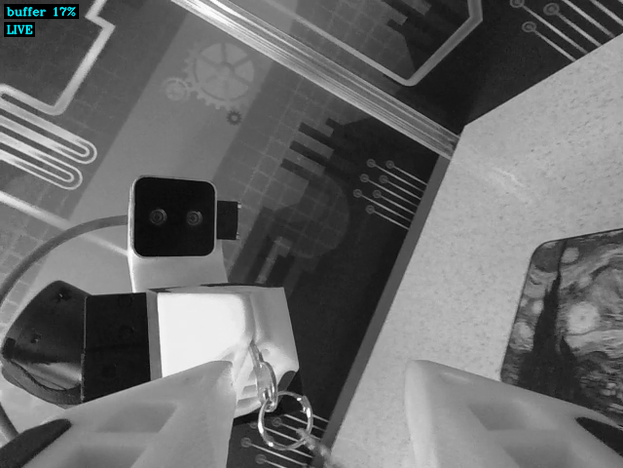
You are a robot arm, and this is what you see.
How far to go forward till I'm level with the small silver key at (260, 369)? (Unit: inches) 1.0 inches
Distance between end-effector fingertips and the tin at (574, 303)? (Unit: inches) 10.2 inches
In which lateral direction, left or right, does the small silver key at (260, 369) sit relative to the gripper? Left
